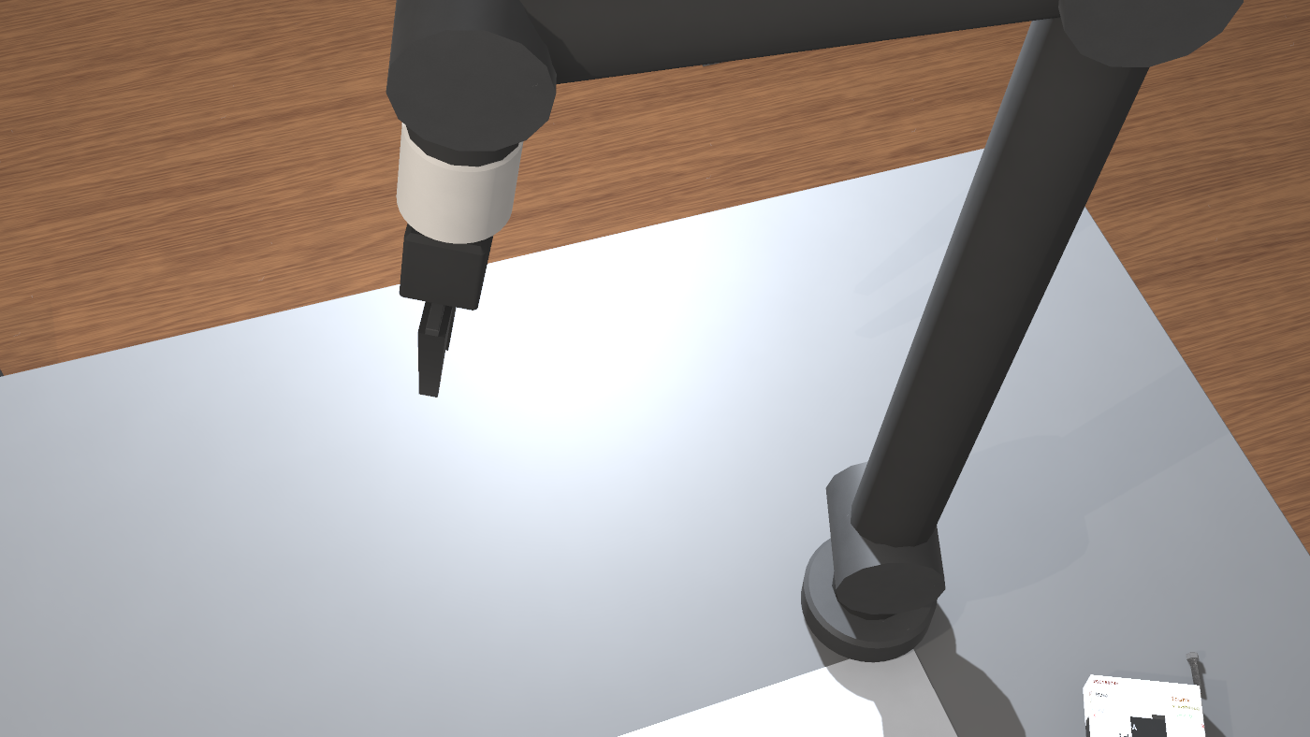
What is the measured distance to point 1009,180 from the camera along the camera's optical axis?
0.91 m

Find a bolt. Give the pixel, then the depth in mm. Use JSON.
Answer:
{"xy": [1194, 667], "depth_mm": 1348}

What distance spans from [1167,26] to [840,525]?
1.903 ft

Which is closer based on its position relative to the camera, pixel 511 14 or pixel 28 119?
pixel 511 14

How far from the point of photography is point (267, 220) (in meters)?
2.61

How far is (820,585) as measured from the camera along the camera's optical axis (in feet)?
4.44

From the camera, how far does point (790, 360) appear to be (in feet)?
5.05

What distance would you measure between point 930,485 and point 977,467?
32.6 centimetres

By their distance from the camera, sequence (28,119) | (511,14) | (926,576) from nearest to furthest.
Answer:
(511,14) → (926,576) → (28,119)

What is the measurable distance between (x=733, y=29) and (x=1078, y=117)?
0.20 metres

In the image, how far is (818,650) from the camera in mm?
1357

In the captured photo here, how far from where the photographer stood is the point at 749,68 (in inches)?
112.03

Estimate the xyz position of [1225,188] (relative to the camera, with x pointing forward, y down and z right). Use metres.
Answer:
(2.697, -0.309, 0.979)

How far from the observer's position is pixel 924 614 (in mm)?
1339

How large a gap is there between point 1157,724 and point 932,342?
45.8cm

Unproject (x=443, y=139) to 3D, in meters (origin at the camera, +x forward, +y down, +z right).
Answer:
(0.848, -0.123, -0.114)

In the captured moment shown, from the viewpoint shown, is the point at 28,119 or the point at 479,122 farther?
the point at 28,119

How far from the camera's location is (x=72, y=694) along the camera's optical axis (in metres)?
1.32
